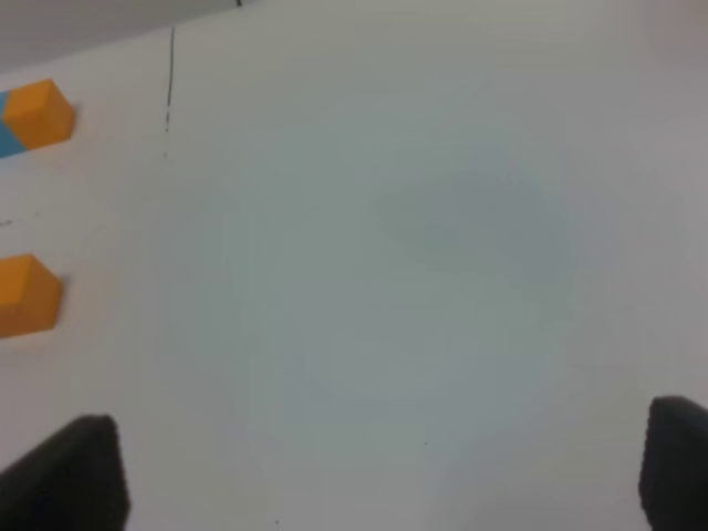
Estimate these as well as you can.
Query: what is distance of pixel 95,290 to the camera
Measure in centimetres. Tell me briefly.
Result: Pixel 95,290 sits about 42.1 cm away.
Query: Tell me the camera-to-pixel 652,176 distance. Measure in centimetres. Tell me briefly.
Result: Looks like 39.8 cm.
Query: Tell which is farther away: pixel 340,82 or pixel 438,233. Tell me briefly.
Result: Pixel 340,82, it's more distant.
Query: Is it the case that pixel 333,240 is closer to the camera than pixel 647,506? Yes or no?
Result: No.
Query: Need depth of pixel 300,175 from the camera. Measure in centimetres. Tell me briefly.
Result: Maybe 45.1 cm.
